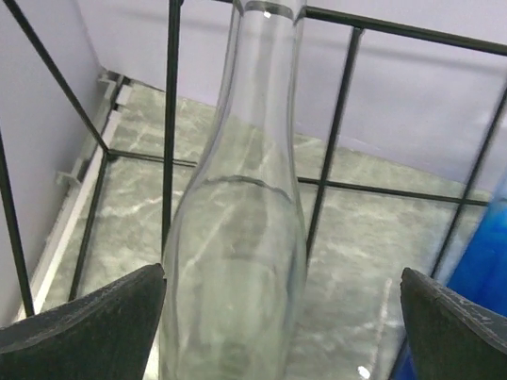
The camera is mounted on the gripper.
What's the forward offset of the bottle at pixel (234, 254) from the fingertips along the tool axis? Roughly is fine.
5 centimeters more.

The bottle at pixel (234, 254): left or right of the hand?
Confirmed: left.

